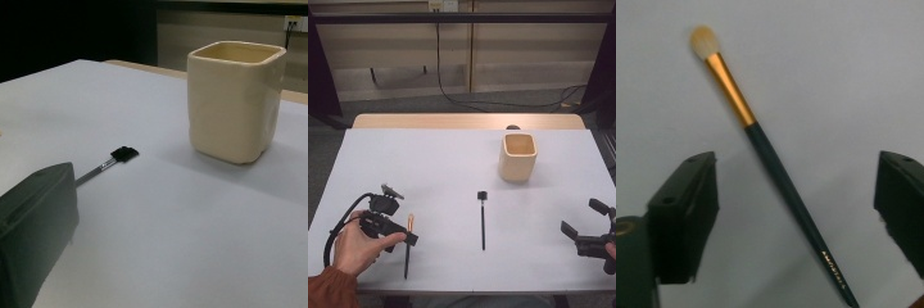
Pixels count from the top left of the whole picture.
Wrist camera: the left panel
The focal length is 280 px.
How wide is the cup at pixel 236,99, so I know how far to open the claw? Give it in meters. Leave out the unit.
Answer: 0.095
What distance is the cup at pixel 236,99 from the camera at? Give it in meters. Leave out the unit.
Answer: 0.257
What's the span of the cup at pixel 236,99 along its longest direction? Give it in meters. Leave out the unit.
Answer: 0.138
